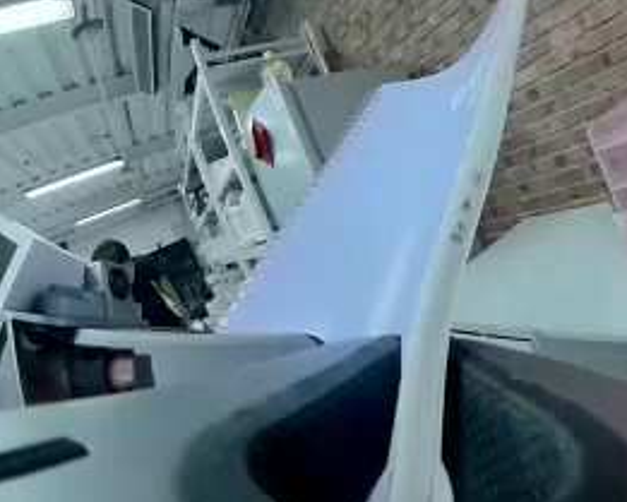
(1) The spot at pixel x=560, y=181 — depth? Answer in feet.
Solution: 3 ft from the camera.
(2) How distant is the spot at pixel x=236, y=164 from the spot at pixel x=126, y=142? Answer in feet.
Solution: About 11 ft, straight-line.
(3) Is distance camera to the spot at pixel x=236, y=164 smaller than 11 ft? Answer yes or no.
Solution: Yes
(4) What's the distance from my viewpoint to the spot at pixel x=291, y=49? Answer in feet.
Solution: That's 5 ft.
